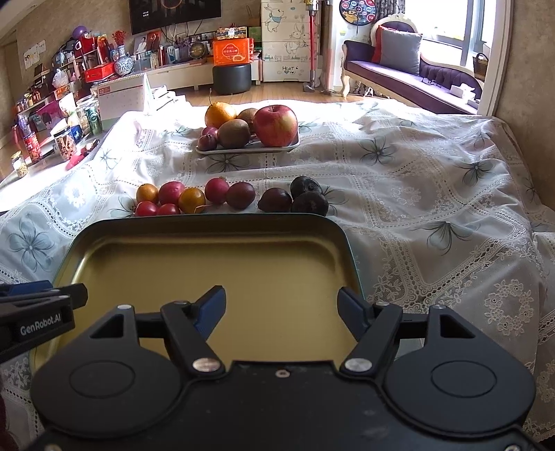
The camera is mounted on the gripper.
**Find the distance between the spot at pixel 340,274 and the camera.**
~24.8 centimeters

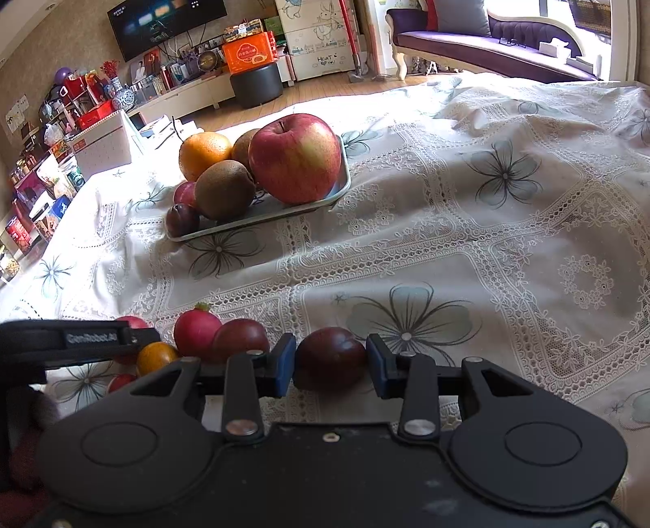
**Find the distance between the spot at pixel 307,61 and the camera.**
~224.3 centimeters

